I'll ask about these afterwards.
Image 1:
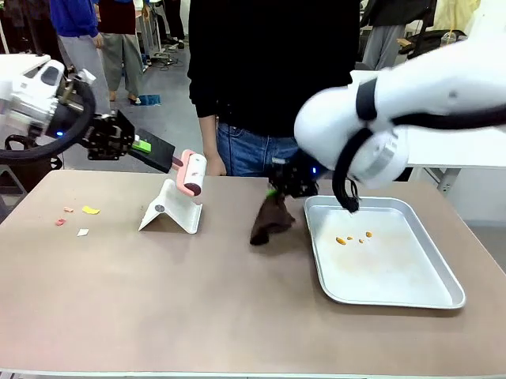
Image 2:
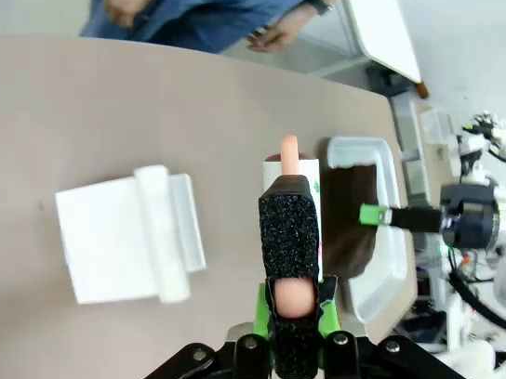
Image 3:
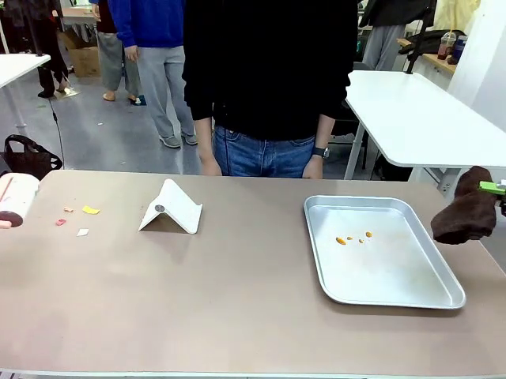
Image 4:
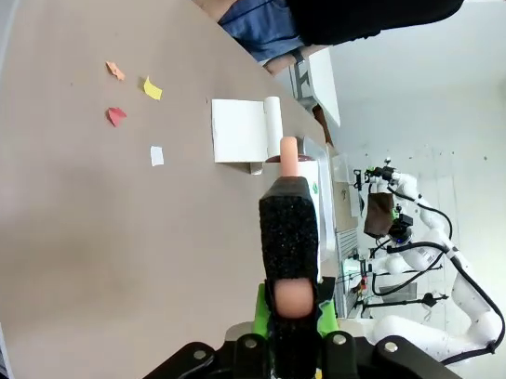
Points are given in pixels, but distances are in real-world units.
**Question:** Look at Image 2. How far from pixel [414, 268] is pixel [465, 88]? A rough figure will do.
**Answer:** Approximately 3127 millimeters.

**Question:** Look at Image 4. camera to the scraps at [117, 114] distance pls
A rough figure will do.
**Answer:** I'd say 328 millimeters.

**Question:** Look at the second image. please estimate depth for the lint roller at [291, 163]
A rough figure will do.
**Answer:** Estimated at 148 millimeters.

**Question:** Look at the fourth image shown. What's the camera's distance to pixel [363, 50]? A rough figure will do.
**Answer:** 3269 millimeters or so.

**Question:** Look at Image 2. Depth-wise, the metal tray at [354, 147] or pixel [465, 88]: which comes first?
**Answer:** It looks like the metal tray at [354, 147] is nearer.

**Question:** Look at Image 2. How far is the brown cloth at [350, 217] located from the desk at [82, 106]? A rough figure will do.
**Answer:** ~336 millimeters

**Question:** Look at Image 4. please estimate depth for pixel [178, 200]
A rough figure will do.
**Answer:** Maybe 415 millimeters.

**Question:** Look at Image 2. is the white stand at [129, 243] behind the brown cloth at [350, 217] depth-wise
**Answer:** No.

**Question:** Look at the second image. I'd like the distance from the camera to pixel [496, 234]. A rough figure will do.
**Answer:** Estimated at 350 millimeters.

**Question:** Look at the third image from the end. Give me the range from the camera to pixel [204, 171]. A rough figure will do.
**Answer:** 404 millimeters, roughly.

